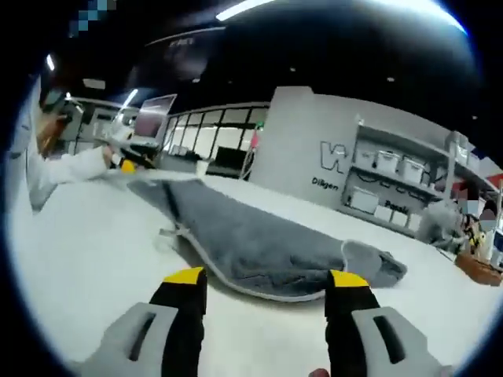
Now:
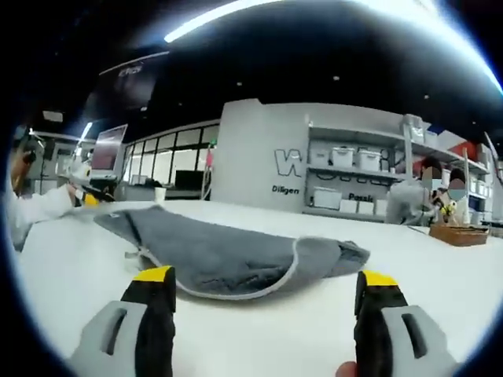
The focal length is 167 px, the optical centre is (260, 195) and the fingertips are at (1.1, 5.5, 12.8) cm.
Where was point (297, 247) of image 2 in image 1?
[344, 251]
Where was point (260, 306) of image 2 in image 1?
[304, 311]
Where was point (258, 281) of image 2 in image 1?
[306, 283]
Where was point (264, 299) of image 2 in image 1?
[310, 304]
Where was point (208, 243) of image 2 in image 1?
[252, 229]
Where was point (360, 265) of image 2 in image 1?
[396, 281]
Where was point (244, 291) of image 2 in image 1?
[290, 293]
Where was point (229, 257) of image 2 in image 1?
[275, 250]
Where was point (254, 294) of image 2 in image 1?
[301, 297]
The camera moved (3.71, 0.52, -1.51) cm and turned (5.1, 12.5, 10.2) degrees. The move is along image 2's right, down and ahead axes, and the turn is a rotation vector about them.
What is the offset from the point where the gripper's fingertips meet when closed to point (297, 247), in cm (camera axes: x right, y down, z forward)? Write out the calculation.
Same point in image 1: (344, 251)
Lens distortion: too large to triangulate
Estimated depth ≈ 25.4 cm
Right of the camera ≈ 5.9 cm
Down from the camera ≈ 8.4 cm
From the fingertips = (right, down, depth) - fingertips = (5.9, 8.4, 25.4) - (1.1, 5.5, 12.8) = (4.8, 2.9, 12.6) cm
Would closing now pinch that exact spot? no
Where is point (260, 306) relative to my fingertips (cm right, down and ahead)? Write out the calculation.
Same point in image 1: (304, 311)
Lens distortion: too large to triangulate
Estimated depth ≈ 15.2 cm
Right of the camera ≈ 0.0 cm
Down from the camera ≈ 12.0 cm
From the fingertips = (right, down, depth) - fingertips = (0.0, 12.0, 15.2) - (1.1, 5.5, 12.8) = (-1.1, 6.5, 2.4) cm
Would closing now pinch that exact spot? no
